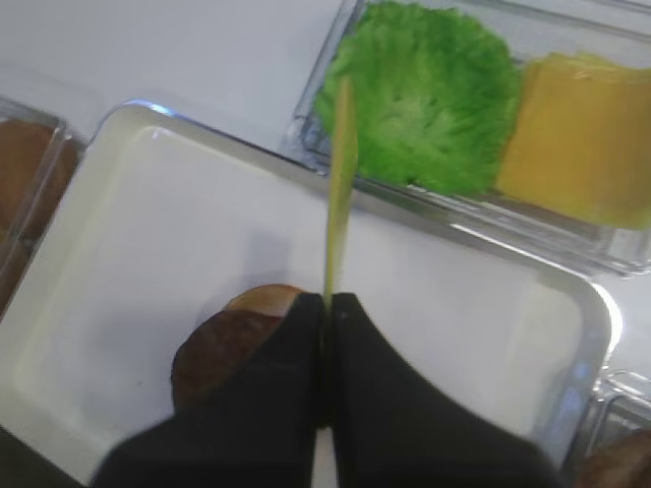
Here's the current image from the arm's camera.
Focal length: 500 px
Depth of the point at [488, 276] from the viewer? Estimated at 30.6 centimeters.
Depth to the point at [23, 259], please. 36.3 centimeters, roughly.
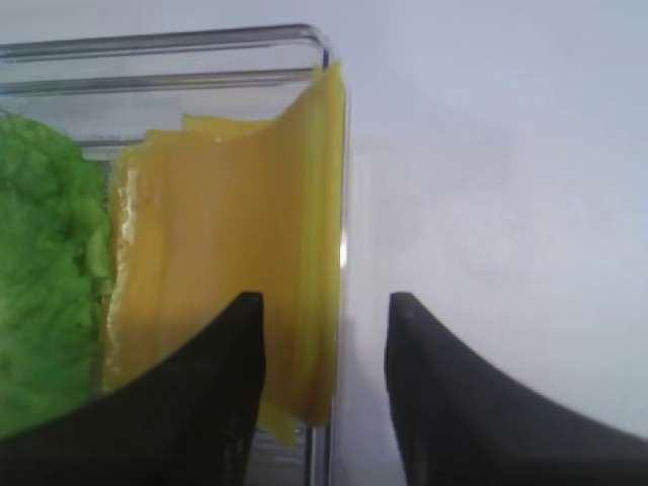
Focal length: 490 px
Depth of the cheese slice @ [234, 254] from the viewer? Estimated at 15.5 centimeters.
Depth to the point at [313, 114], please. 12.7 centimeters, roughly.
